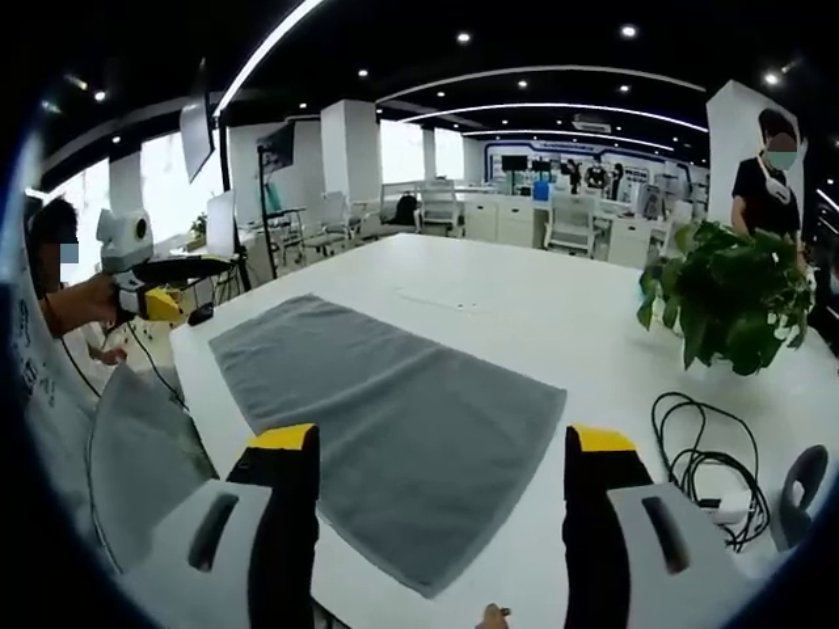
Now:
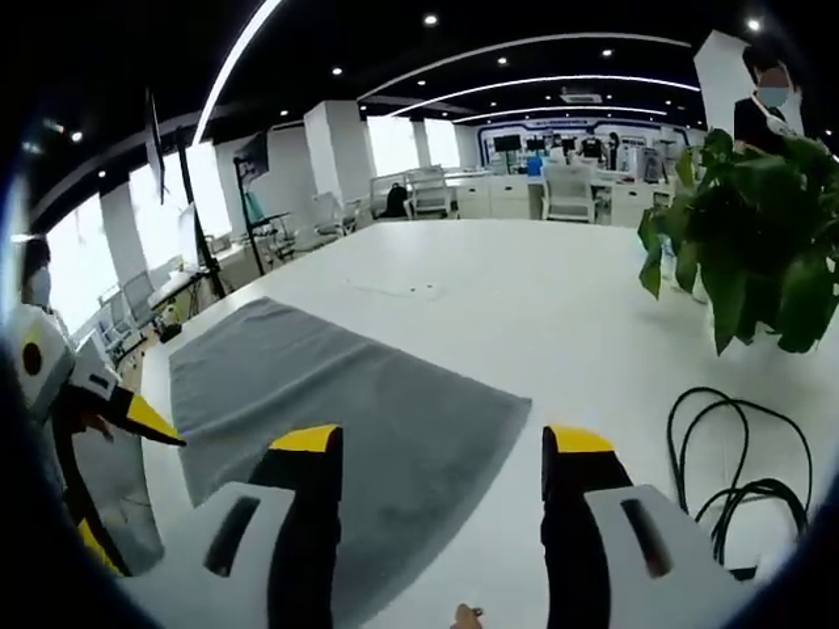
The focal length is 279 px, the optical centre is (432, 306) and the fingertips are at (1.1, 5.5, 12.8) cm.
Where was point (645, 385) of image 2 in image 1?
[634, 387]
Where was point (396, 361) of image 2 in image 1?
[466, 362]
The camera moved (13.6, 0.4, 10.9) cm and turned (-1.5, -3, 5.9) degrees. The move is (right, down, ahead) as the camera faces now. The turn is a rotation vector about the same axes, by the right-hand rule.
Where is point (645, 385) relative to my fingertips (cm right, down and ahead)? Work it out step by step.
Match in image 1: (634, 387)
Lens distortion: too large to triangulate
Depth ≈ 23.0 cm
Right of the camera ≈ 23.3 cm
Down from the camera ≈ 8.7 cm
From the fingertips = (right, down, depth) − fingertips = (23.3, 8.7, 23.0) − (1.1, 5.5, 12.8) = (22.2, 3.2, 10.2) cm
Would the fingertips close on that exact spot? no
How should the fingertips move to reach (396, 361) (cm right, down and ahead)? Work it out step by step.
Match in image 1: (466, 362)
Lens distortion: small
With the camera's turn undone = (466, 362) rotated by (1.5, 3, -5.9) degrees = (486, 350)
Parallax in x = 486 − 396 = 90 px
Pixels from centre = 486 − 432 = 54 px
Depth = (focal length × move right − pixels from centre × move ahead) / parallax = (279 × 13.6 − 54 × 10.9) / 90 = (3794.4 − 588.6) / 90 = 3205.8 / 90 = 35.6 cm
Right of the camera = (x − centre x) × depth / focal length = (396 − 432) × 35.6 / 279 = -4.6 cm
Down from the camera = (y − centre y) × depth / focal length = (361 − 306) × 35.6 / 279 = 7.0 cm
From the fingertips = (right, down, depth) − fingertips = (-4.6, 7.0, 35.6) − (1.1, 5.5, 12.8) = (-5.7, 1.5, 22.8) cm
Would the fingertips close on that exact spot? no
